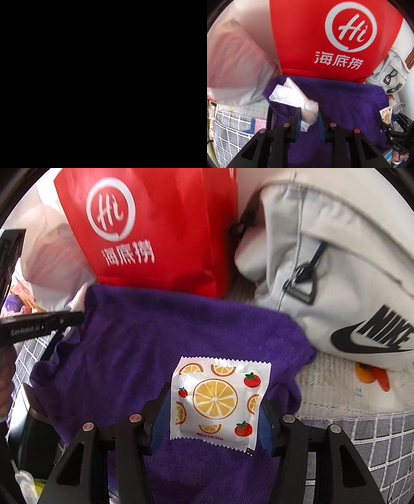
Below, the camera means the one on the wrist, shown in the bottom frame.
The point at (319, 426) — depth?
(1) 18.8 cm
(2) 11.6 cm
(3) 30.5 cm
2
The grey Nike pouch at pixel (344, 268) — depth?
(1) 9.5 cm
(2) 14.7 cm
1
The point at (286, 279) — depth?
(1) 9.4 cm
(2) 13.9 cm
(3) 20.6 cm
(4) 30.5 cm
2
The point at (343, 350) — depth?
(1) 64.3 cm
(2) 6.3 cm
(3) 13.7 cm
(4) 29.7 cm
3
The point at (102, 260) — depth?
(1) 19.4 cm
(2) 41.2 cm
1
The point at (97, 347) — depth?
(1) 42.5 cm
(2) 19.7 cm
2
